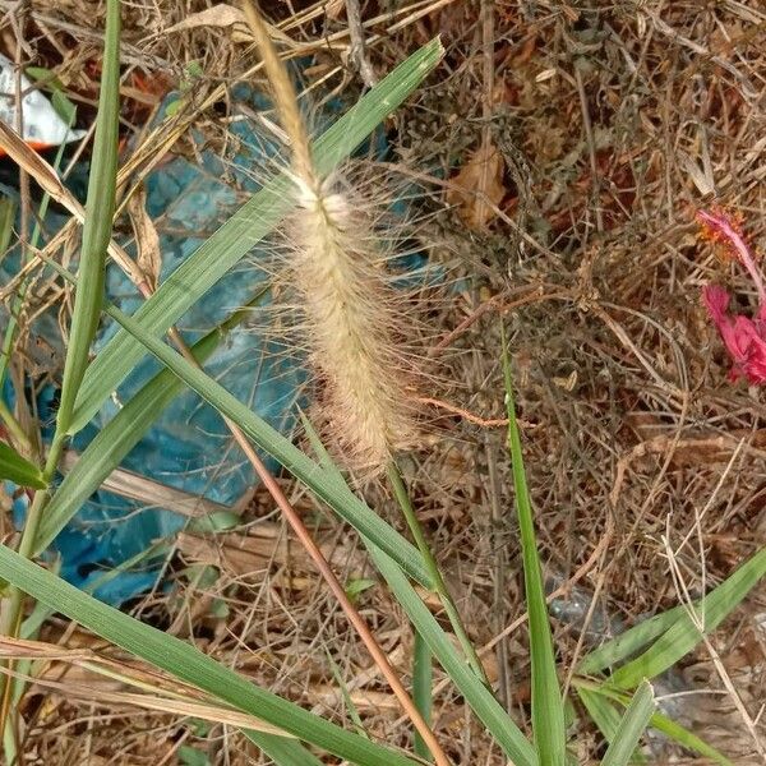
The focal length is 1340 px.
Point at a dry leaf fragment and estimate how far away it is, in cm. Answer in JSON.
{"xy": [144, 238], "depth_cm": 47.9}
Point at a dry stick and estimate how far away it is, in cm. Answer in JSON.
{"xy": [327, 573], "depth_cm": 39.6}
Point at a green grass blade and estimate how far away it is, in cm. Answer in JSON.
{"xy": [536, 605], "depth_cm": 36.7}
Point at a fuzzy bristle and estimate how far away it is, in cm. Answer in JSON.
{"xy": [351, 332], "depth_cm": 36.0}
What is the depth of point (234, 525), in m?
0.574
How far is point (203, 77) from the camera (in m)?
0.494
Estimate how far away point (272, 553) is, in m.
0.570
